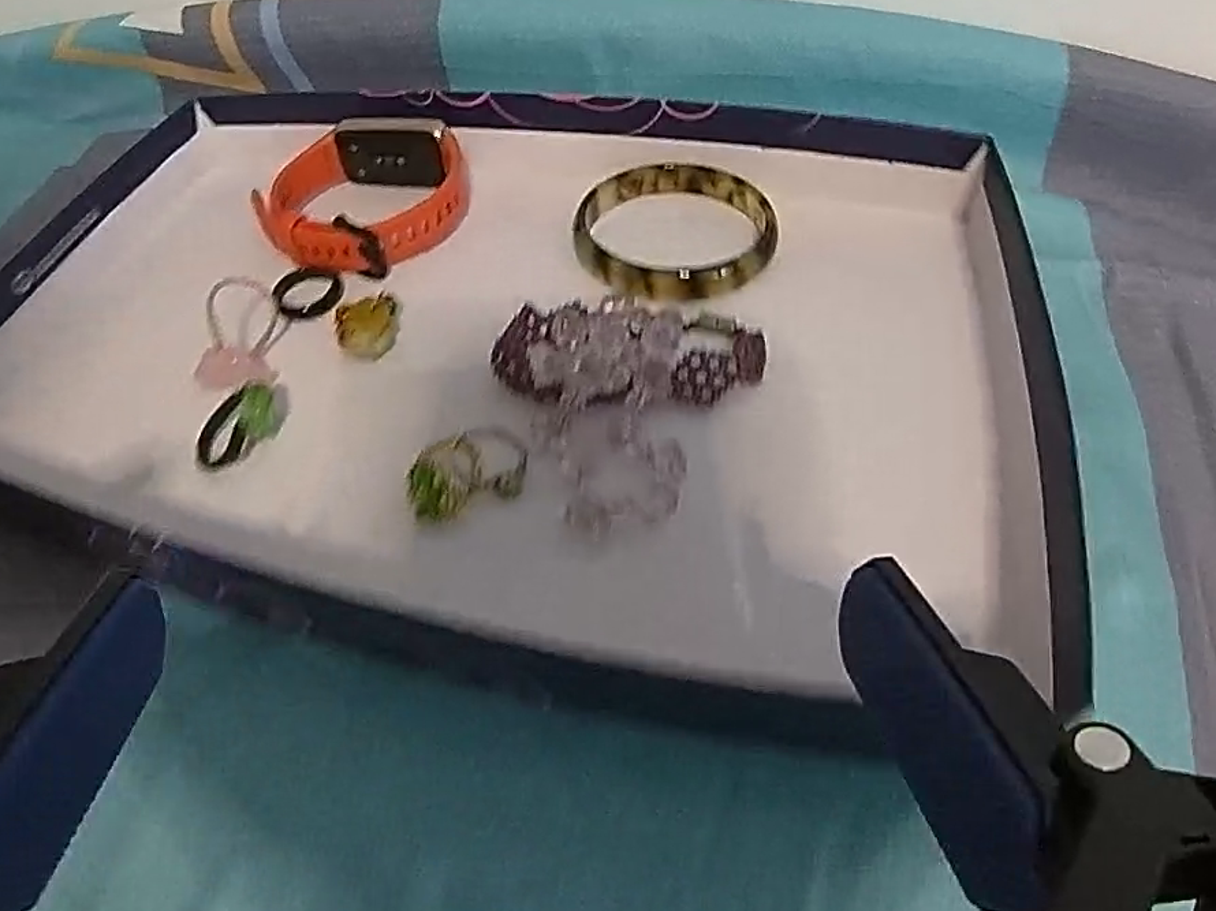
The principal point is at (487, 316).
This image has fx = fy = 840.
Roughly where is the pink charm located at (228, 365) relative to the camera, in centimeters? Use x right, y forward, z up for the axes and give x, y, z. -7.7, 23.1, -0.7
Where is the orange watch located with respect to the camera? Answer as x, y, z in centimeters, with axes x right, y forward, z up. -4.3, 28.3, 6.7
